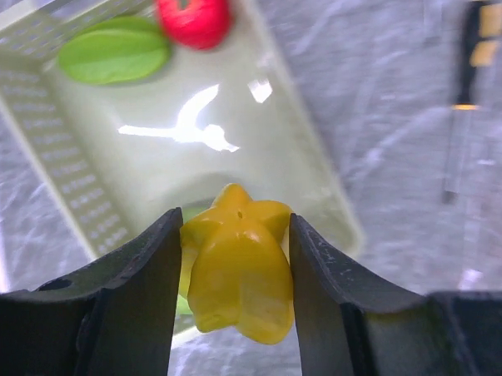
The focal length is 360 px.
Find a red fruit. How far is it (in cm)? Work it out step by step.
Location: (192, 2)
Endpoints: (157, 13), (230, 13)
Size in pixels = 230 - 157 = 73 px
Actual size: about 5.9 cm
Depth = focal length * actual size / size in pixels = 360 * 5.9 / 73 = 29.1 cm
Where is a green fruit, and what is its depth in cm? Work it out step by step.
Location: (106, 56)
Endpoints: (57, 56), (169, 56)
Size in pixels = 169 - 57 = 112 px
Actual size: about 9.4 cm
Depth = focal length * actual size / size in pixels = 360 * 9.4 / 112 = 30.2 cm
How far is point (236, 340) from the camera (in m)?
0.40
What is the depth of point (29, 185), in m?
0.37
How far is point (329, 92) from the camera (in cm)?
36.1
